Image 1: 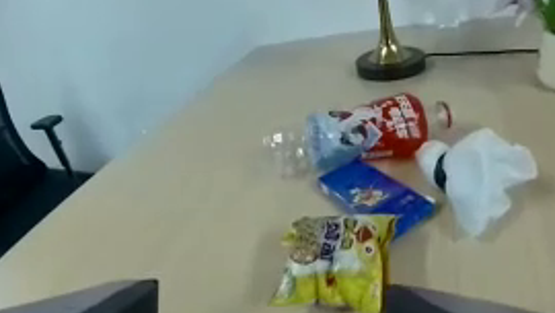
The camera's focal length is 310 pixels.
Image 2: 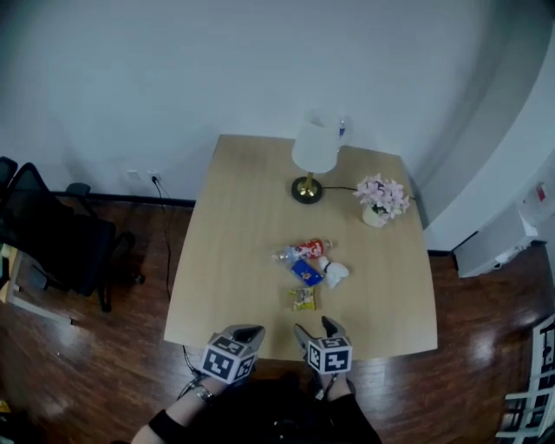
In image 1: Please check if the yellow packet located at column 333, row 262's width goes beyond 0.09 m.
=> nope
